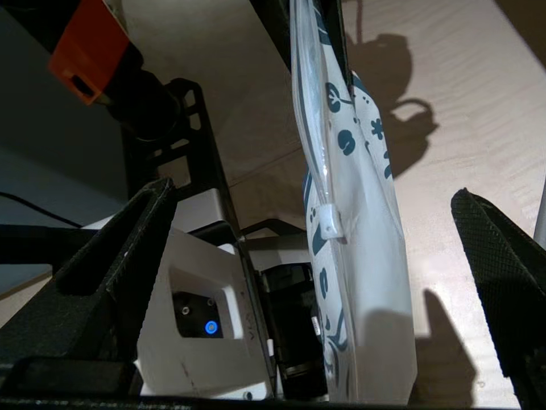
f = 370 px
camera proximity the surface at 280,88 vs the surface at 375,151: The surface at 375,151.
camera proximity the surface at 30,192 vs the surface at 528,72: The surface at 528,72.
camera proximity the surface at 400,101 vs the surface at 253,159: The surface at 400,101.
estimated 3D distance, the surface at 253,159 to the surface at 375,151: 1146mm.
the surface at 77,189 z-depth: 1100mm.
